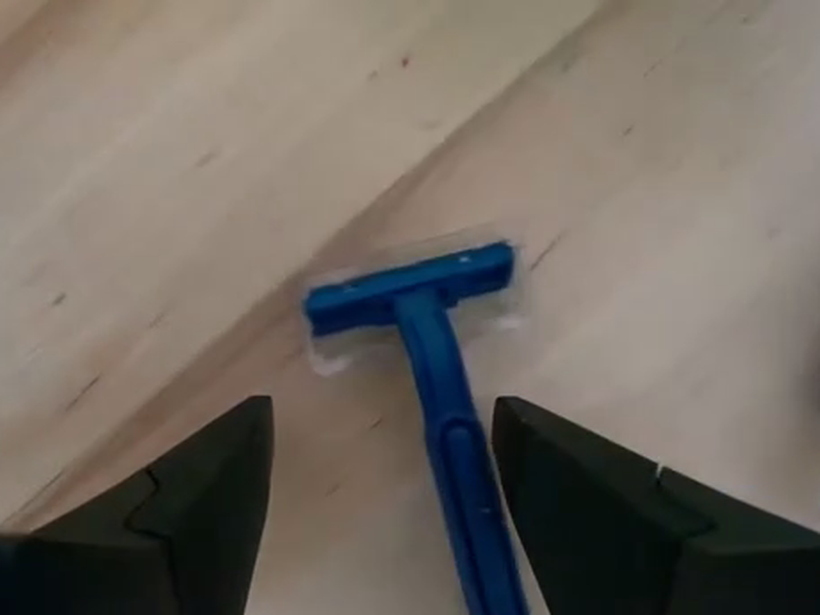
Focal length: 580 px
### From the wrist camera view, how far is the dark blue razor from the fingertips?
0.025 m

